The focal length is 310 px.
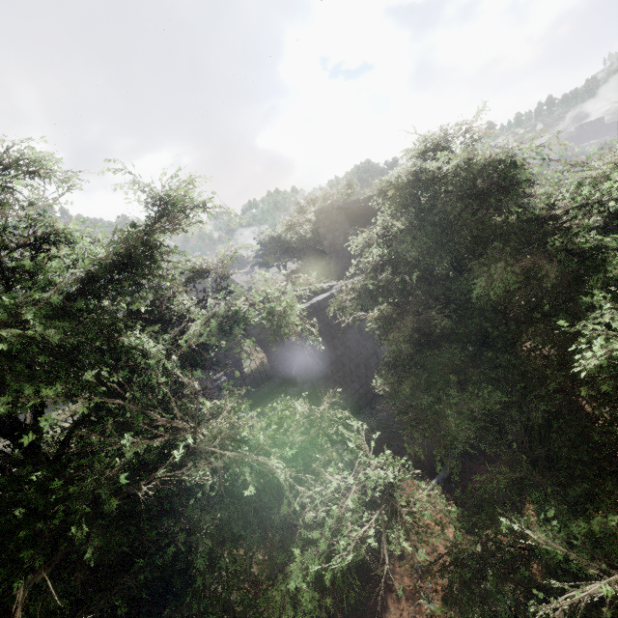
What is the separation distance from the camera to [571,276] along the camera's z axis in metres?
4.05

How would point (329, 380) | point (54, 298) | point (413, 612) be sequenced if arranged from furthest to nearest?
point (329, 380), point (413, 612), point (54, 298)

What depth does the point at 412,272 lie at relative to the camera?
8.48 meters

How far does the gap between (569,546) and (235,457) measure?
4055mm

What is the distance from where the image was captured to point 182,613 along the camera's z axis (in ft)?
10.3

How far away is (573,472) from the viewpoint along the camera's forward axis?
374cm

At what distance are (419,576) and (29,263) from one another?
889 cm

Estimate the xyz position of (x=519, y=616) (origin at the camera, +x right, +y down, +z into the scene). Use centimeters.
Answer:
(383, 561, 564)

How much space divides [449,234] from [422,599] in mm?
7476

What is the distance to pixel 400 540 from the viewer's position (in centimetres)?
274

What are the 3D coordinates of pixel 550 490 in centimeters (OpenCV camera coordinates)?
(271, 203, 347)

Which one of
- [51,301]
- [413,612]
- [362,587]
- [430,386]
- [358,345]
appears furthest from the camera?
[358,345]

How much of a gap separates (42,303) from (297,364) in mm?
8115

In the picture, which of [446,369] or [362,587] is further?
[362,587]

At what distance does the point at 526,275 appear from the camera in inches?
240

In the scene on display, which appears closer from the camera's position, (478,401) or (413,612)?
(478,401)

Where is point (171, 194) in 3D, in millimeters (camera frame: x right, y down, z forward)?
(-1755, -1460, 3941)

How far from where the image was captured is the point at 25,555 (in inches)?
89.4

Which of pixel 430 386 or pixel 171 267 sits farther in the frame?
pixel 171 267

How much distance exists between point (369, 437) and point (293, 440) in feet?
24.3

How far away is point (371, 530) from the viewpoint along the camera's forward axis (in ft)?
8.45

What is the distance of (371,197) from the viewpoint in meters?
22.8

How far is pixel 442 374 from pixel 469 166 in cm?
348
